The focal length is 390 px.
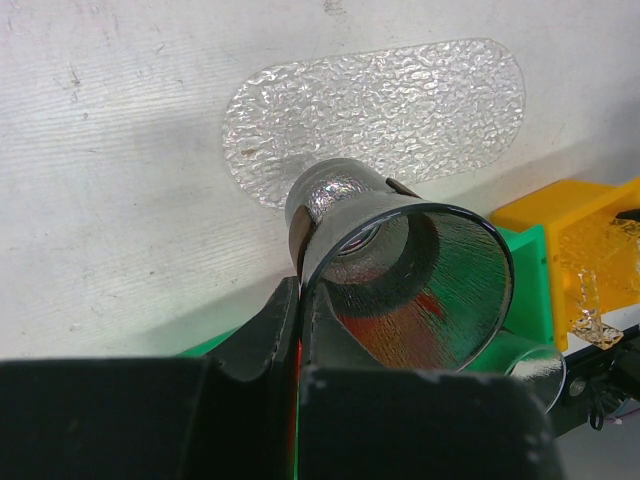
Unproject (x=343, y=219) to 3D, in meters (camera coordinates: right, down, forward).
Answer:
(0.009, -0.009, 0.141)

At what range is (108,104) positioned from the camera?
27.2 centimetres

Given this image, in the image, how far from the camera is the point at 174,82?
0.28 meters

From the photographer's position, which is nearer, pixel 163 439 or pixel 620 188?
pixel 163 439

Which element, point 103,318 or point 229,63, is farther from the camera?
point 103,318

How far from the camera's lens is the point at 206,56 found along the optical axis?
11.17 inches

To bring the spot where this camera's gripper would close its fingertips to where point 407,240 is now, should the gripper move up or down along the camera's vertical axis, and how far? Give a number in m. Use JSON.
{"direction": "up", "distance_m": 0.019}

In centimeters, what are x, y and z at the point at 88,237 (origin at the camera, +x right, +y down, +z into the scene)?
(-17.1, -0.5, 29.1)

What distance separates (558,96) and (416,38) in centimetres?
17.7

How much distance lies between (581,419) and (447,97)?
0.52 meters

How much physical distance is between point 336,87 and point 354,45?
0.04 metres

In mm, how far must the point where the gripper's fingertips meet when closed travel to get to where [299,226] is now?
40

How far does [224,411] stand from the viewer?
0.145ft

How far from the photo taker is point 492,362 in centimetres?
35.2

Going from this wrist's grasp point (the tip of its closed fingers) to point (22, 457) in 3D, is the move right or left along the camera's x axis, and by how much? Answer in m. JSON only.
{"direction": "left", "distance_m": 0.017}

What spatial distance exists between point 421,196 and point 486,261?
236mm

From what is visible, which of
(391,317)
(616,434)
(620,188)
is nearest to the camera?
(391,317)

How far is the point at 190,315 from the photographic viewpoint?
1.099 feet

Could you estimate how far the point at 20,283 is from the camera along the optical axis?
28.5cm

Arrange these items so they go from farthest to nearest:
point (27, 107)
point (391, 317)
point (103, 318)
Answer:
point (103, 318), point (27, 107), point (391, 317)

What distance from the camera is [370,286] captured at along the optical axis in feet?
0.64

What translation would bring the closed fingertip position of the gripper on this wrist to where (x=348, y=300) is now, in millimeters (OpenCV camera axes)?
(20, 10, 39)

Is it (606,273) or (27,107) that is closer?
(27,107)

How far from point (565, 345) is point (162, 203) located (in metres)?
0.39

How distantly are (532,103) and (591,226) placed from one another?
133 mm

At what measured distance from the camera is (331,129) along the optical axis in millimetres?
329

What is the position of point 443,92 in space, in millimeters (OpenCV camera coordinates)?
(114, -137, 354)
